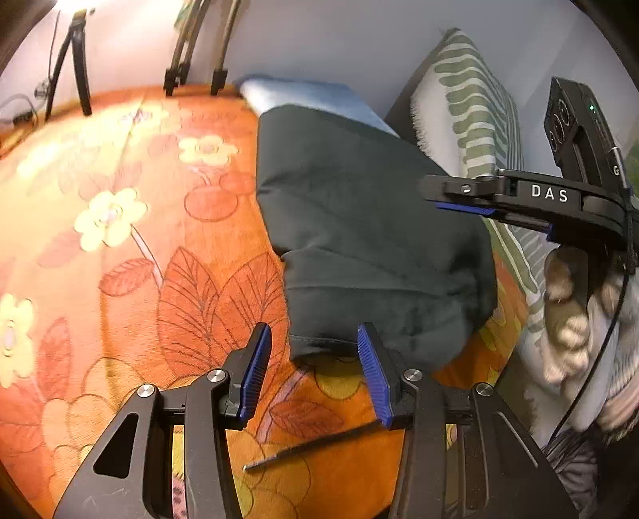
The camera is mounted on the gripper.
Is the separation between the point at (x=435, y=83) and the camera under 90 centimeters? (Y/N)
Y
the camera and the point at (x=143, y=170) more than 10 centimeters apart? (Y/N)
Y
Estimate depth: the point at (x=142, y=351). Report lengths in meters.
Roughly 0.103 meters.
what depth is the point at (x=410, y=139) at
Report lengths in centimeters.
Maybe 54.9 centimeters.
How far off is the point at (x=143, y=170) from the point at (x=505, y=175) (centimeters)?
Straight line: 27.4 centimeters.
